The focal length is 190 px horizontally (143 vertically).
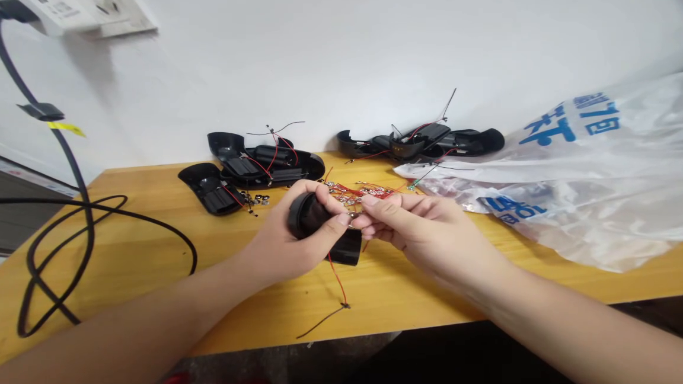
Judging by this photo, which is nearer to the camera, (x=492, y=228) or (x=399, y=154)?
(x=492, y=228)

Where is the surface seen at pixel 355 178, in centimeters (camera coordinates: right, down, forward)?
(2.5, -3.3, 35.6)

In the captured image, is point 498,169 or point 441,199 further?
point 498,169

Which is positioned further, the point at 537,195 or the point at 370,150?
the point at 370,150

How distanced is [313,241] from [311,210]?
0.112ft

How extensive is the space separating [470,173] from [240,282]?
0.349 m

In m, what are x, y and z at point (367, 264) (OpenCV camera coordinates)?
(0.032, 0.121, 0.235)

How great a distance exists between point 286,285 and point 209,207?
18.5 cm

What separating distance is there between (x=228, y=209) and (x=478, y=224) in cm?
37.5

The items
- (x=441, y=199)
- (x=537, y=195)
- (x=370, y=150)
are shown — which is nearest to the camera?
(x=441, y=199)

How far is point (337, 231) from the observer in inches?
6.57

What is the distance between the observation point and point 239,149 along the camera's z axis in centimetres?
35.7

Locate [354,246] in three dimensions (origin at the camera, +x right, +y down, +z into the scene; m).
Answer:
(0.016, 0.094, 0.242)

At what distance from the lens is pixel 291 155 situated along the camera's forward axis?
0.336 meters

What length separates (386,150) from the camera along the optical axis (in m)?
0.377

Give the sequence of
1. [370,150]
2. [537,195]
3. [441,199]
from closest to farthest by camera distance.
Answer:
[441,199] → [537,195] → [370,150]

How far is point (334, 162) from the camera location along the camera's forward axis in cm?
39.4

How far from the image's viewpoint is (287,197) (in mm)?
166

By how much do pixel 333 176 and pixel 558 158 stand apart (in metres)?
0.305

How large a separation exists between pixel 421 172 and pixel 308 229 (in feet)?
0.852

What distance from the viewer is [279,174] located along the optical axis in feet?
1.062

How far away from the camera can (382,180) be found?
35.4cm

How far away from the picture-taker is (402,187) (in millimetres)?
338
